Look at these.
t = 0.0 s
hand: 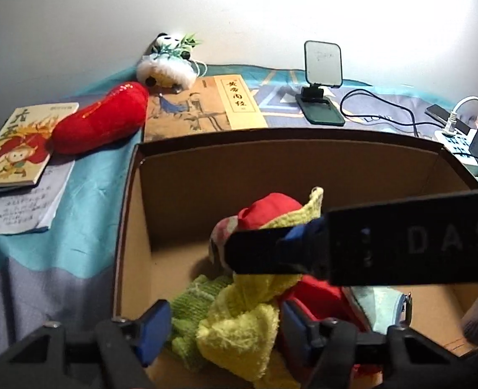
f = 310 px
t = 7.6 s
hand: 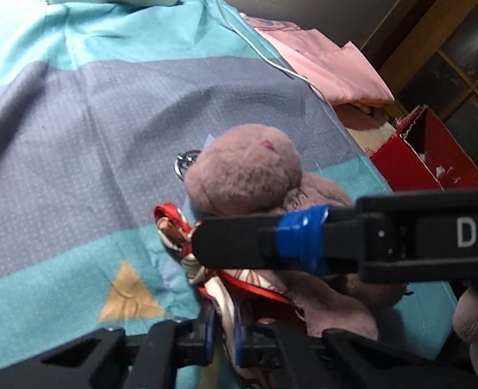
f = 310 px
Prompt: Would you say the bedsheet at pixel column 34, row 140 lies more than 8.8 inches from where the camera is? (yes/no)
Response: No.

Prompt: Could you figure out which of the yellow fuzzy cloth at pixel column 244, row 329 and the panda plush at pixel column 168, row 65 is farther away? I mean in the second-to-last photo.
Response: The panda plush.

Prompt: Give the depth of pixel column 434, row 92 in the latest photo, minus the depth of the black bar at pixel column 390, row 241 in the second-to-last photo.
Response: 41.9 inches.

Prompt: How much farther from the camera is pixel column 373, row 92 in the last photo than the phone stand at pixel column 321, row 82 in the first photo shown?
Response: 3.7 inches.

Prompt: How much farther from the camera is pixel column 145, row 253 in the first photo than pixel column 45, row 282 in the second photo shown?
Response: 4.6 inches.

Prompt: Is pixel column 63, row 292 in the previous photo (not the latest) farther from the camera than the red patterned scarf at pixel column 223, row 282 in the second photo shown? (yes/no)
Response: Yes.

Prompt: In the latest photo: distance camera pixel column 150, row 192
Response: 7.5 inches.

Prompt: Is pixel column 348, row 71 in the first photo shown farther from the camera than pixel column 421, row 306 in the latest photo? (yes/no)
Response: Yes.

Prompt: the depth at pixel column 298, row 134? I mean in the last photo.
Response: 11.2 inches.

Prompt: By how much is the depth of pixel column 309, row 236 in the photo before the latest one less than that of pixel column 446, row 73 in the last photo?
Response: 37.5 inches.

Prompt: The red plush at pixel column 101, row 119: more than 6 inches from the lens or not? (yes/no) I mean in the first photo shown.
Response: Yes.

